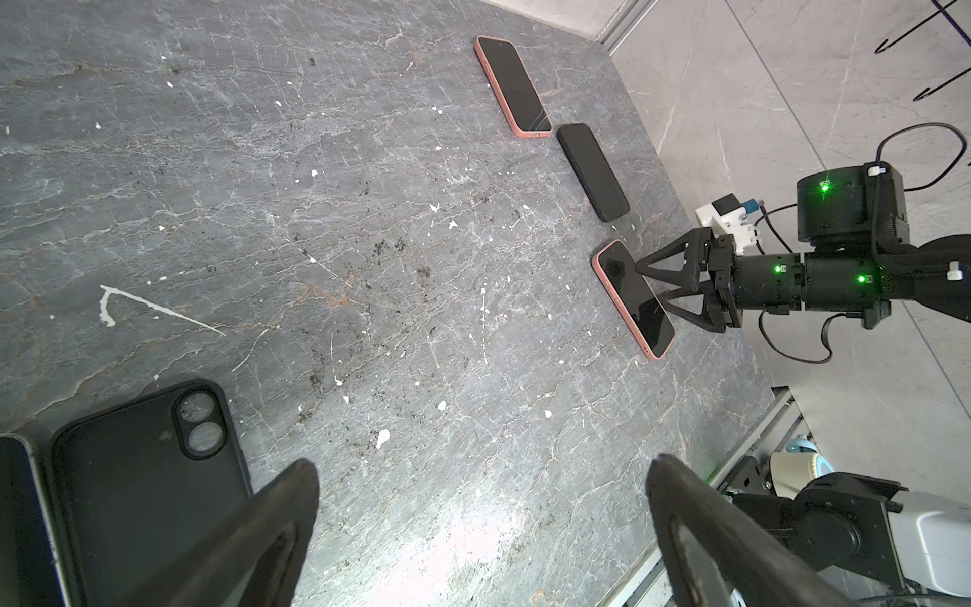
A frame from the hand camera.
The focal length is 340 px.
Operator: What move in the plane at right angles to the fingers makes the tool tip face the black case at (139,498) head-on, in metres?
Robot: Left by 0.19m / down by 0.09m
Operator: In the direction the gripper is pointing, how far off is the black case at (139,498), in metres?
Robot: About 0.05m
